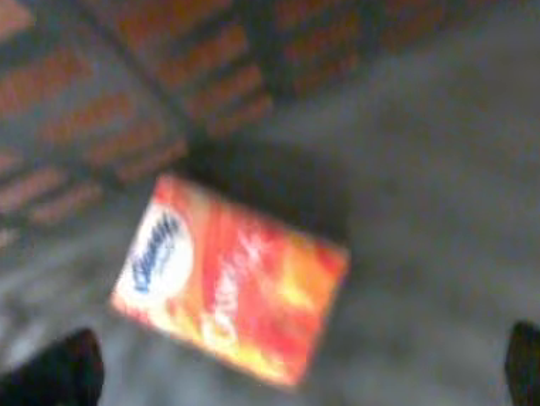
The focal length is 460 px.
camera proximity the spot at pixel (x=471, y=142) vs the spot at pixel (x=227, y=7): The spot at pixel (x=227, y=7)
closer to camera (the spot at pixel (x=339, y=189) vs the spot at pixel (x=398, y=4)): The spot at pixel (x=398, y=4)
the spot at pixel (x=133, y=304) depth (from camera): 17.1 cm
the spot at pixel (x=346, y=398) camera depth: 18.1 cm
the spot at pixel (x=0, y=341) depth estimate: 20.1 cm
